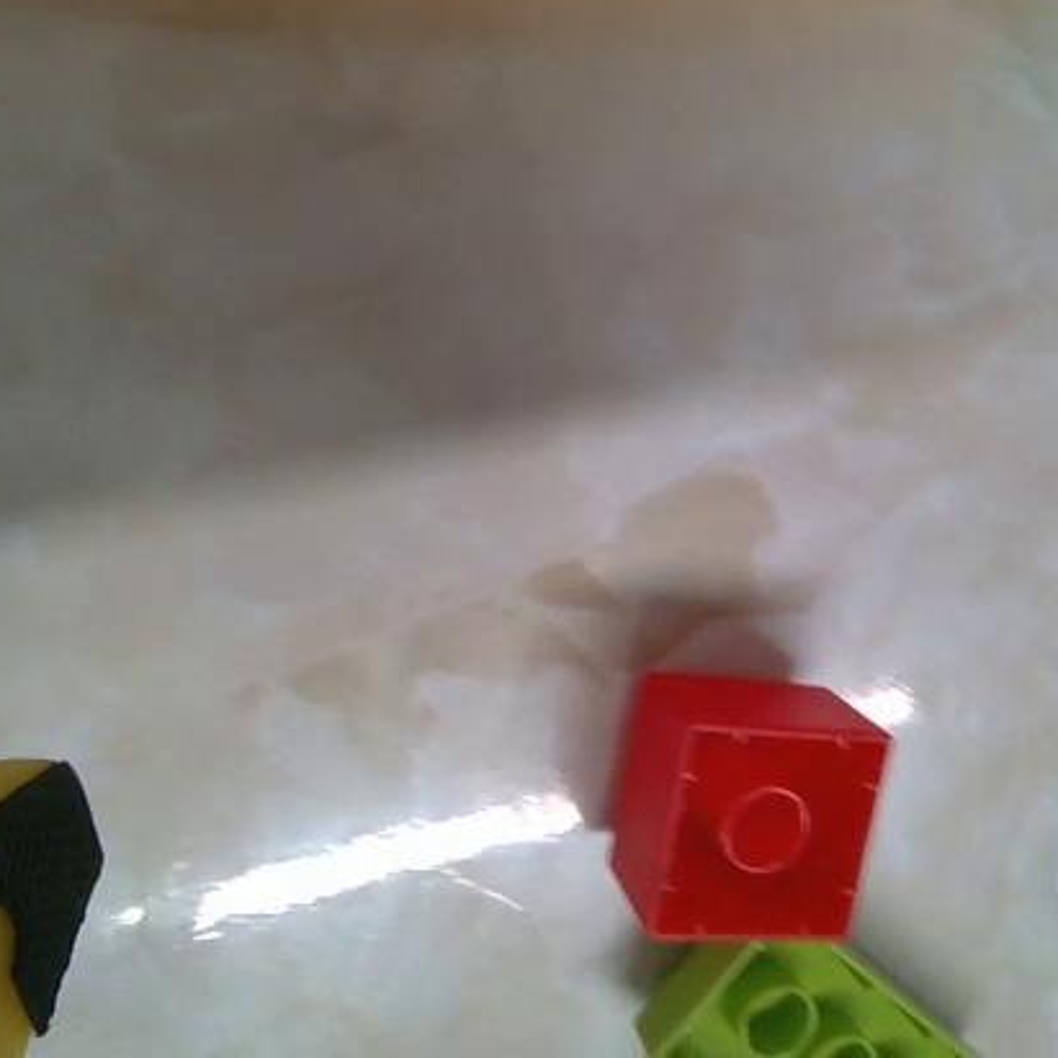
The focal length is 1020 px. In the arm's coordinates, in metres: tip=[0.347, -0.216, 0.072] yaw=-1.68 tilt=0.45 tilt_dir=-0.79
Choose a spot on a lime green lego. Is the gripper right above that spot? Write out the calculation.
Lime green lego: at (807, 1012)
Where the gripper would land: (461, 641)
Offset right in the picture ≈ 0.053 m
Offset up in the picture ≈ -0.063 m
Picture right, in the arm's axes = (cos(yaw), sin(yaw)) = (cos(-1.68), sin(-1.68)) = (-0.109, -0.994)
Picture up, in the arm's axes = (-sin(yaw), cos(yaw)) = (0.994, -0.109)
Move = offset right × picture right + offset up × picture up = 0.053 × (-0.109, -0.994) + (-0.063) × (0.994, -0.109) = (-0.068, -0.046) m
Target = tip + move = (0.347, -0.216) + (-0.068, -0.046) = (0.279, -0.262) m
Distance to move = √((-0.068)² + (-0.046)²) = 0.082 m
Lined up (within 0.02 m)? 0.082 ≥ 0.02, so no
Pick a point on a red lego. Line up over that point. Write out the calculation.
Red lego: at (752, 804)
Where the gripper would land: (461, 641)
Offset right in the picture ≈ 0.036 m
Offset up in the picture ≈ -0.020 m
Picture right, in the arm's axes = (cos(yaw), sin(yaw)) = (cos(-1.68), sin(-1.68)) = (-0.109, -0.994)
Picture up, in the arm's axes = (-sin(yaw), cos(yaw)) = (0.994, -0.109)
Move = offset right × picture right + offset up × picture up = 0.036 × (-0.109, -0.994) + (-0.020) × (0.994, -0.109) = (-0.024, -0.034) m
Target = tip + move = (0.347, -0.216) + (-0.024, -0.034) = (0.323, -0.250) m
Distance to move = √((-0.024)² + (-0.034)²) = 0.042 m
Lined up already (within 0.02 m)? 0.042 ≥ 0.02, so no
